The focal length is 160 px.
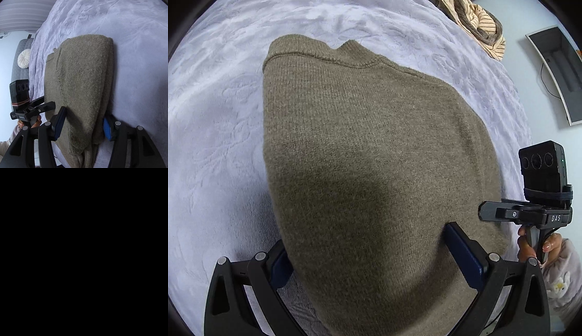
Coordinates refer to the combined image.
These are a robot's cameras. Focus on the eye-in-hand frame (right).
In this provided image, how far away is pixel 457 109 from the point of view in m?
0.116

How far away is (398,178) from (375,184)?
1.5 cm

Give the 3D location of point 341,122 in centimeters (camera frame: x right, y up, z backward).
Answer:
(-1.9, 2.8, -7.8)

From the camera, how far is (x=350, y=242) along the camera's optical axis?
7.0cm

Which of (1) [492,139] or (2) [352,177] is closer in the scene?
(2) [352,177]

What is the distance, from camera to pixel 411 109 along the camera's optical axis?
0.105 m

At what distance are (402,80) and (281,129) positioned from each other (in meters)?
0.095

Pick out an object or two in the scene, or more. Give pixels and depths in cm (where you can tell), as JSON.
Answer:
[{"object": "folded olive-brown knit sweater", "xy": [370, 145], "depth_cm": 8.3}, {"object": "lavender bedspread", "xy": [215, 145]}, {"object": "wall screen", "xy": [561, 72]}]

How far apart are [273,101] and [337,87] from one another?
0.038m

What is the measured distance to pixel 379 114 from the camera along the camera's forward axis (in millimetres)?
91

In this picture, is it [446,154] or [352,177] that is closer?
[352,177]

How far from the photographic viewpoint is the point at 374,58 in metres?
0.097

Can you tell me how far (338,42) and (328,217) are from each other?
147 millimetres

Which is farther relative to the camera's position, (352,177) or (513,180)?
(513,180)

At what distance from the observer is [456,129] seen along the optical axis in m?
0.115

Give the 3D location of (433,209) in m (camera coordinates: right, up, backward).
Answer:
(0.036, -0.020, -0.095)

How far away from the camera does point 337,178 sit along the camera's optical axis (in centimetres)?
7.3

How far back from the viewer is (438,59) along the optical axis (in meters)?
0.159
